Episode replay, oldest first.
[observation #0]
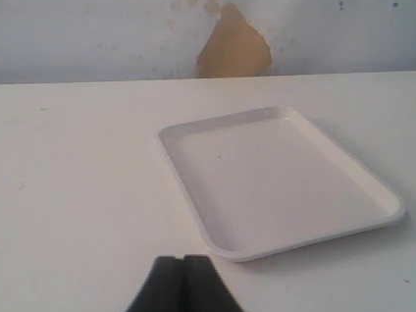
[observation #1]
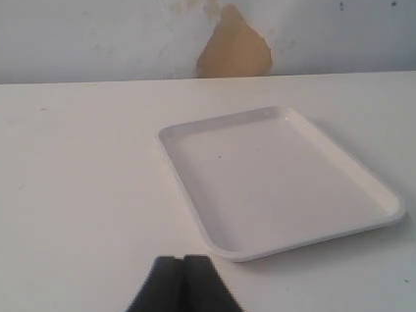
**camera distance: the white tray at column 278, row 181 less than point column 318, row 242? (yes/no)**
No

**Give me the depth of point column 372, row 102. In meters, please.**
0.652 metres

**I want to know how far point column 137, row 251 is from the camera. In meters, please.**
0.406 metres

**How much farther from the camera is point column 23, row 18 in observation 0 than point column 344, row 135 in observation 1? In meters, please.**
0.098 metres

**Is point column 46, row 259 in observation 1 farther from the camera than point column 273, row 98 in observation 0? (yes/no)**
No

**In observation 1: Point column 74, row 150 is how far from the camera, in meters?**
0.558 metres

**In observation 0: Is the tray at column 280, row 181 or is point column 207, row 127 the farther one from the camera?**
Point column 207, row 127

